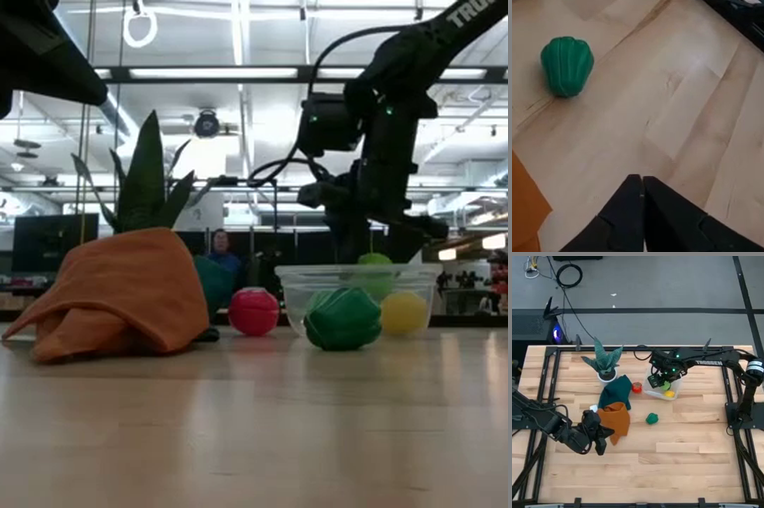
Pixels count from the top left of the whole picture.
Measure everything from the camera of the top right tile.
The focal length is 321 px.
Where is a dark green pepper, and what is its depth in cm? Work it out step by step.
Pixel: (566, 64)
Edge pixels: (567, 36), (567, 97)
Span in the image = 97 − 36 = 61 px
True span ≈ 5.6 cm
Distance = focal length × true span ÷ span in the image = 321 × 5.6 ÷ 61 = 29.5 cm
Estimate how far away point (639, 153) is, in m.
0.321
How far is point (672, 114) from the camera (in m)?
0.375
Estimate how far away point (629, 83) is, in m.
0.366
